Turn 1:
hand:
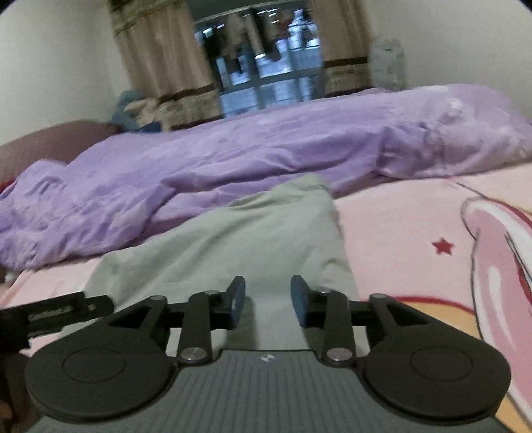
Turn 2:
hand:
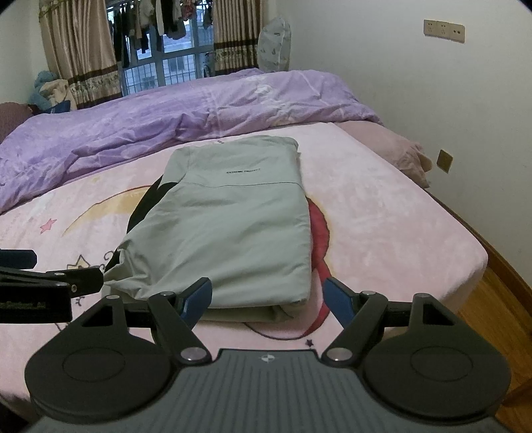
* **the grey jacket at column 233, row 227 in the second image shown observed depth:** 0.29 m.
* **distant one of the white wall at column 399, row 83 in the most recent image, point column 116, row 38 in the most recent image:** Point column 116, row 38 in the most recent image.
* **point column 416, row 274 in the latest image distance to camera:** 0.28 m.
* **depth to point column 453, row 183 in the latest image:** 0.96 m.
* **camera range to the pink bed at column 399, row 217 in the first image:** 0.27 m.
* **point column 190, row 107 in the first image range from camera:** 1.94 m.
